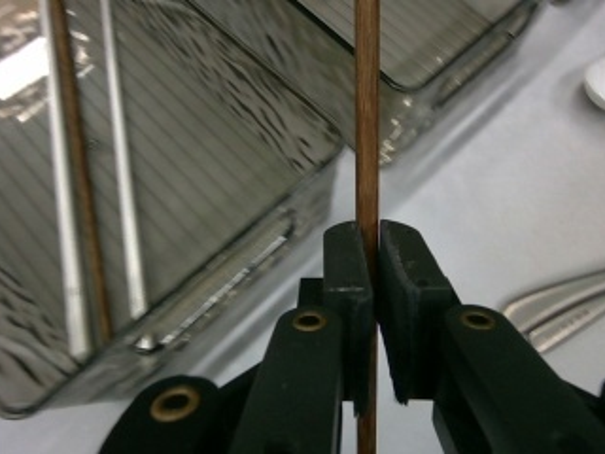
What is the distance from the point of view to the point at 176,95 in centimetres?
26.5

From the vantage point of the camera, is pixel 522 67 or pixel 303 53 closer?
pixel 303 53

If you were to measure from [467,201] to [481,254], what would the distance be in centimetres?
3.3

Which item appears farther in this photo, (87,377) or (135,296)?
(135,296)

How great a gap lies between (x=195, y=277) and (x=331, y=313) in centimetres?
9.2

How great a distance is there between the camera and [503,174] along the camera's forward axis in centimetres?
24.5

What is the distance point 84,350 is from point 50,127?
0.139 metres

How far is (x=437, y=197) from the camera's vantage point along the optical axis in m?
0.241

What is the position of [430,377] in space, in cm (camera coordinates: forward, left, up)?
(6.9, -2.2, -2.6)

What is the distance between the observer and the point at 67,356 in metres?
0.202

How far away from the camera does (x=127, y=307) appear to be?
216 mm

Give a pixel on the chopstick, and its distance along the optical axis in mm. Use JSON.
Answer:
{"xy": [367, 142], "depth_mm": 94}

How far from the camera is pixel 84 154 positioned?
0.249 metres

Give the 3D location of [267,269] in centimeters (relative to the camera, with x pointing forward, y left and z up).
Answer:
(21.7, 1.8, -2.2)

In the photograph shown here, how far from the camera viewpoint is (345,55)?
189mm

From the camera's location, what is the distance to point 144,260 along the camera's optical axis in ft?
0.749

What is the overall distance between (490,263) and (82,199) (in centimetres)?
23.1
